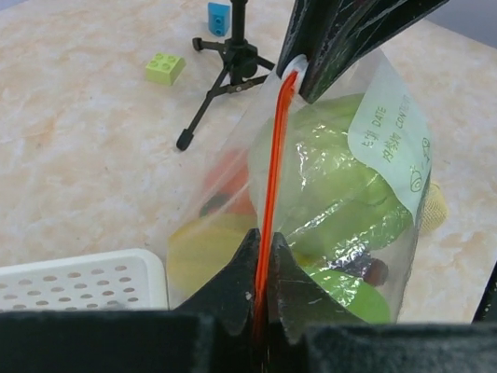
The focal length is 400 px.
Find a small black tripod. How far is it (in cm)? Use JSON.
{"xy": [237, 52], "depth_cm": 43.5}
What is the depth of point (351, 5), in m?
0.14
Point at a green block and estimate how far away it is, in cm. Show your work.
Position in the image: (163, 69)
Opposite edges: (147, 65), (180, 72)
Span in pixels = sqrt((180 - 147)^2 + (72 - 65)^2) = 34 px
True span ≈ 4.0 cm
Depth = focal length * true span / span in pixels = 400 * 4.0 / 34 = 47.1 cm
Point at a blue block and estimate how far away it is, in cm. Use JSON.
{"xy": [218, 10], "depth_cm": 55.5}
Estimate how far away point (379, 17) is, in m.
0.16
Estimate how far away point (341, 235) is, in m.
0.17
